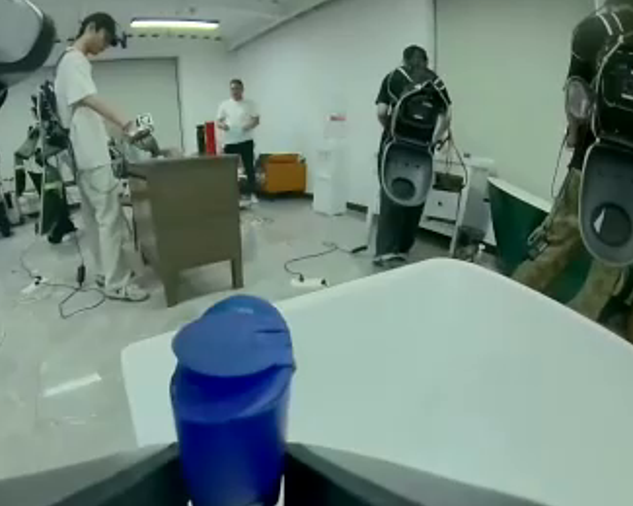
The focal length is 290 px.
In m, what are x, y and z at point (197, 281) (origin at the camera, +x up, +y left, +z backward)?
(-0.180, 0.784, -1.844)

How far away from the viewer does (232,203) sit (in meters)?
1.581

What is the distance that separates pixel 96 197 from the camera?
1.381 meters

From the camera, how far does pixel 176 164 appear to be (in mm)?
1295

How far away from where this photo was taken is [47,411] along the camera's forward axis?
70.6cm

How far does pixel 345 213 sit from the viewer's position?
409.1 centimetres

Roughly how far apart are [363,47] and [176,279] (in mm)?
3684

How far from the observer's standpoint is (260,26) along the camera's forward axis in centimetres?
438.4

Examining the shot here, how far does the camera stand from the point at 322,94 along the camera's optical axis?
4.176 m

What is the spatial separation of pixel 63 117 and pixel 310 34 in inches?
155.20

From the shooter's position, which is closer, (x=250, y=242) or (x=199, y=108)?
(x=250, y=242)

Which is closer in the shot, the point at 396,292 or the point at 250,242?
the point at 396,292

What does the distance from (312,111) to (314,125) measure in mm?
209

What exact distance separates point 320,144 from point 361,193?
0.872 m

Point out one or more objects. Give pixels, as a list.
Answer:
- blue cap (232, 368)

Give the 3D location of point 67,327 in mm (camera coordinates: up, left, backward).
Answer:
(-380, 1326, -1179)

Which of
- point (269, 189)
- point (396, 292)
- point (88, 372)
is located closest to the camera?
point (396, 292)

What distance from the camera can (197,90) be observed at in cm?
494.7
